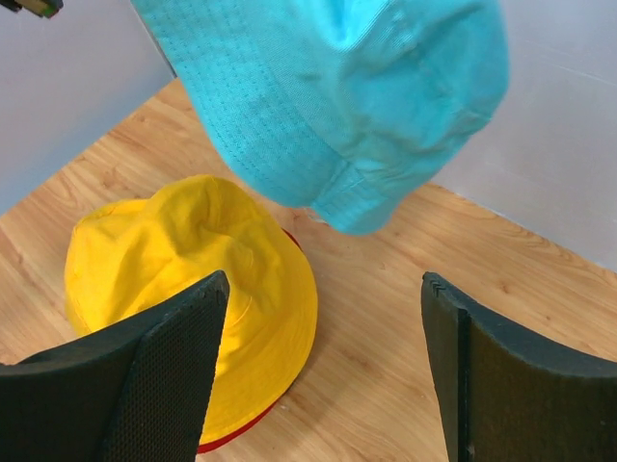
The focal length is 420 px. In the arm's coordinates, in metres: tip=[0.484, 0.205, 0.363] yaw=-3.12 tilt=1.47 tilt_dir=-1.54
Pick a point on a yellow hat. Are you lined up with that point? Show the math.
Yellow hat: pixel (151, 243)
Going straight down, the gripper lands at: (372, 431)
Gap right in the picture: about -0.129 m
Gap up in the picture: about 0.077 m
Picture right, in the arm's axes = (cos(yaw), sin(yaw)) = (cos(-3.12), sin(-3.12)) = (-1.000, -0.022)
Picture up, in the arm's axes = (-sin(yaw), cos(yaw)) = (0.022, -1.000)
Move = gap right * picture right + gap up * picture up = -0.129 * (-1.000, -0.022) + 0.077 * (0.022, -1.000) = (0.131, -0.074) m
Target = tip + move = (0.484, 0.205) + (0.131, -0.074) = (0.615, 0.131) m
Length of the move = sqrt(0.131^2 + (-0.074)^2) = 0.150 m
Lined up (within 0.02 m)? 0.150 >= 0.02, so no
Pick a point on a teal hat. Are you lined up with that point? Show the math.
Teal hat: pixel (344, 90)
Going straight down, the gripper lands at: (372, 431)
Gap right in the picture: about 0.009 m (as if seen from straight overhead; perspective puts the point's pixel left of the landing spot)
Gap up in the picture: about 0.084 m
Picture right, in the arm's axes = (cos(yaw), sin(yaw)) = (cos(-3.12), sin(-3.12)) = (-1.000, -0.022)
Picture up, in the arm's axes = (-sin(yaw), cos(yaw)) = (0.022, -1.000)
Move = gap right * picture right + gap up * picture up = 0.009 * (-1.000, -0.022) + 0.084 * (0.022, -1.000) = (-0.007, -0.084) m
Target = tip + move = (0.484, 0.205) + (-0.007, -0.084) = (0.477, 0.121) m
Length of the move = sqrt((-0.007)^2 + (-0.084)^2) = 0.084 m
Lined up (within 0.02 m)? 0.084 >= 0.02, so no
